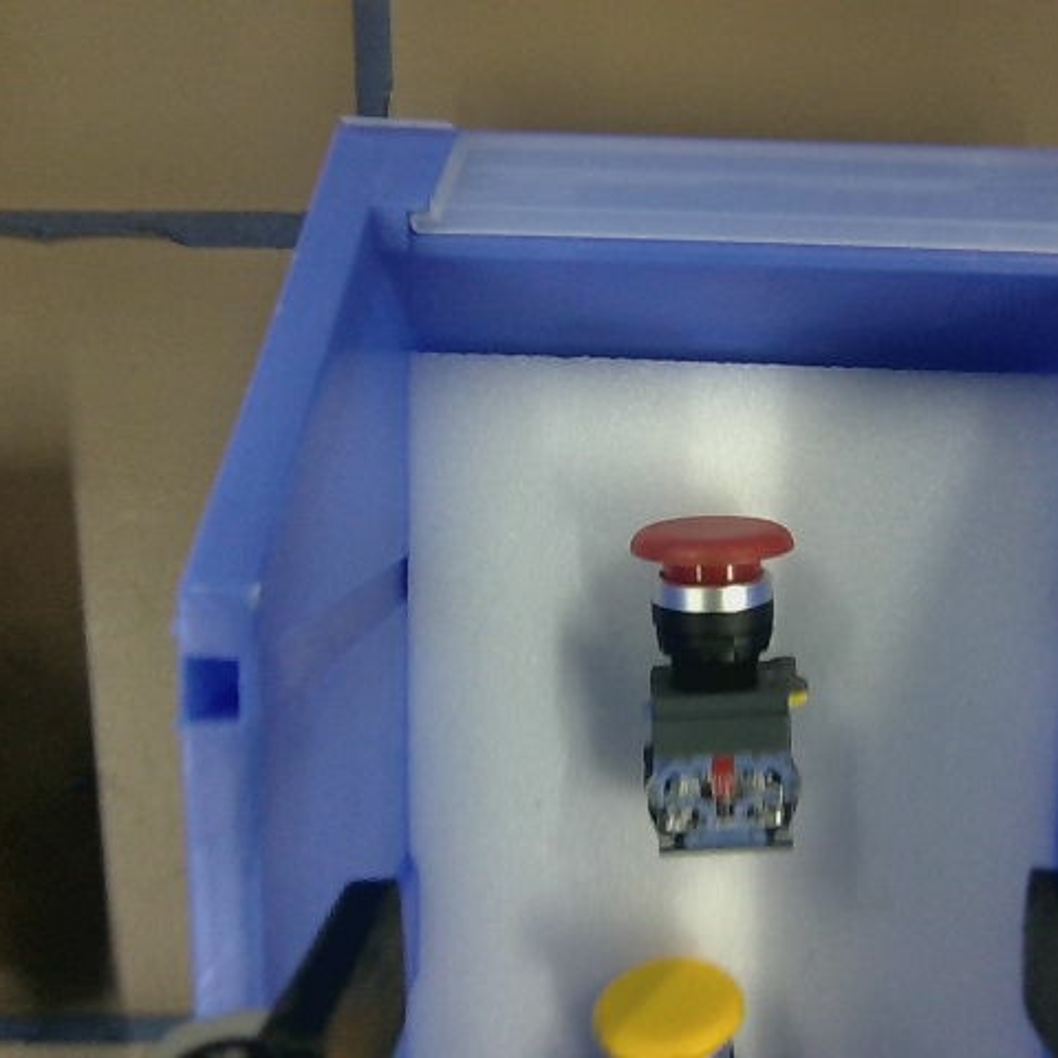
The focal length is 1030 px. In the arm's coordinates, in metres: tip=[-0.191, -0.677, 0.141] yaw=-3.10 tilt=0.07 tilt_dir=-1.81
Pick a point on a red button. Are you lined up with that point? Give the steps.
Red button: at (708, 549)
Going straight down, the gripper lands at: (677, 760)
Gap right in the picture: about 0.008 m
Gap up in the picture: about 0.050 m
Picture right, in the arm's axes = (cos(yaw), sin(yaw)) = (cos(-3.10), sin(-3.10)) = (-0.999, -0.042)
Picture up, in the arm's axes = (-sin(yaw), cos(yaw)) = (0.042, -0.999)
Move = gap right * picture right + gap up * picture up = 0.008 * (-0.999, -0.042) + 0.050 * (0.042, -0.999) = (-0.006, -0.050) m
Goal = tip + move = (-0.191, -0.677) + (-0.006, -0.050) = (-0.197, -0.727) m
Distance to move = sqrt((-0.006)^2 + (-0.050)^2) = 0.050 m
Lined up (within 0.02 m)? 0.050 >= 0.02, so no
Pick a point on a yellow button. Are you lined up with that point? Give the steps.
Yellow button: at (675, 1008)
Going straight down, the gripper lands at: (677, 760)
Gap right in the picture: about -0.001 m
Gap up in the picture: about -0.067 m
Picture right, in the arm's axes = (cos(yaw), sin(yaw)) = (cos(-3.10), sin(-3.10)) = (-0.999, -0.042)
Picture up, in the arm's axes = (-sin(yaw), cos(yaw)) = (0.042, -0.999)
Move = gap right * picture right + gap up * picture up = -0.001 * (-0.999, -0.042) + (-0.067) * (0.042, -0.999) = (-0.002, 0.067) m
Goal = tip + move = (-0.191, -0.677) + (-0.002, 0.067) = (-0.193, -0.610) m
Distance to move = sqrt((-0.002)^2 + 0.067^2) = 0.067 m
Lined up (within 0.02 m)? 0.067 >= 0.02, so no
